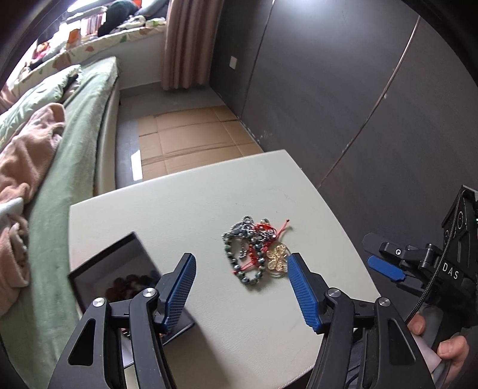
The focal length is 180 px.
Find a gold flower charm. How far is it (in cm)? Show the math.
Position in the image: (277, 259)
Opposite edges: (275, 277), (280, 242)
Size in pixels = √((280 - 275)² + (277 - 242)²) = 35 px
Real size ≈ 4.9 cm
Depth = focal length × real size / size in pixels = 180 × 4.9 / 35 = 25.2 cm
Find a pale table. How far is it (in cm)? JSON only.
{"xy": [185, 209], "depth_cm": 26.0}
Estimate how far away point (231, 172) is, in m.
0.313
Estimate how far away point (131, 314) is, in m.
0.057
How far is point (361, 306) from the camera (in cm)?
6.5
